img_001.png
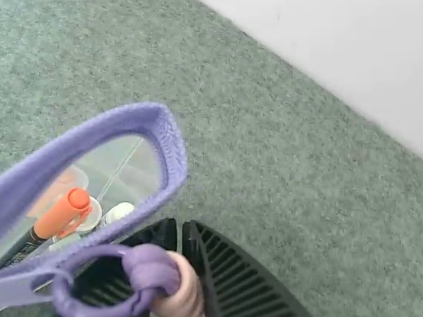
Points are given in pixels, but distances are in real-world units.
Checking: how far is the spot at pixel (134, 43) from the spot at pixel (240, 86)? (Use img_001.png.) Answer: 123 millimeters.
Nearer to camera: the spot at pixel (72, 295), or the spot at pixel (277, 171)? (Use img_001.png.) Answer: The spot at pixel (72, 295).
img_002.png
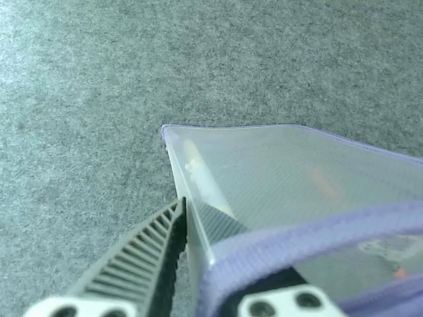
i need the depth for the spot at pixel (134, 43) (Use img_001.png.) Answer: 368 millimeters.
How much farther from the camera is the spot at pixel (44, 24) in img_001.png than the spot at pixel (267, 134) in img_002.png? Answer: 92 millimeters.
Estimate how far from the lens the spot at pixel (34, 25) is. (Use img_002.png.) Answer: 290 millimeters.
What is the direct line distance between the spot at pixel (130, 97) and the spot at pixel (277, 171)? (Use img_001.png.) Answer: 164 millimeters.
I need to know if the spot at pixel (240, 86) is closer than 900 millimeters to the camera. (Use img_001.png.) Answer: Yes.
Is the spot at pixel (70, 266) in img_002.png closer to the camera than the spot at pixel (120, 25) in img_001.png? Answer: Yes.
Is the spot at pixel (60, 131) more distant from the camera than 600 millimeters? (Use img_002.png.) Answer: No.
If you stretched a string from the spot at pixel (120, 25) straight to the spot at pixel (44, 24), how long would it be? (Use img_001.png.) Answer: 75 millimeters.
